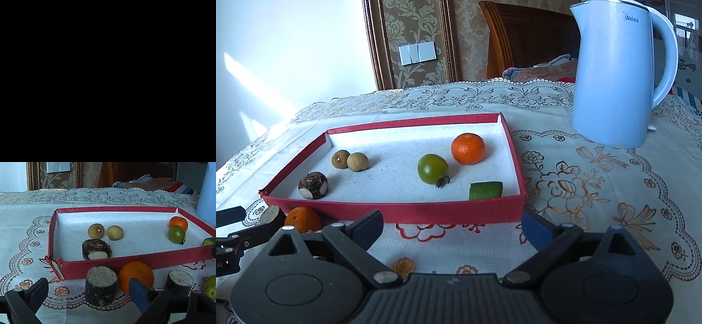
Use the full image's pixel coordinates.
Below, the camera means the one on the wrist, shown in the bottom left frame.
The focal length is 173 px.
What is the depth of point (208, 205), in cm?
42.9
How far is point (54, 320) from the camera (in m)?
0.159
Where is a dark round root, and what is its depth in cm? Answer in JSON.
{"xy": [96, 249], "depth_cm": 23.6}
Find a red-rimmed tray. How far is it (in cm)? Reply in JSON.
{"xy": [121, 263], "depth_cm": 20.4}
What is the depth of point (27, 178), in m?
0.833
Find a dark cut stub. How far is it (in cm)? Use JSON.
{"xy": [101, 286], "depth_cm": 16.4}
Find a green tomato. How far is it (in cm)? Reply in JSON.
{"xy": [176, 234], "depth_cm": 28.8}
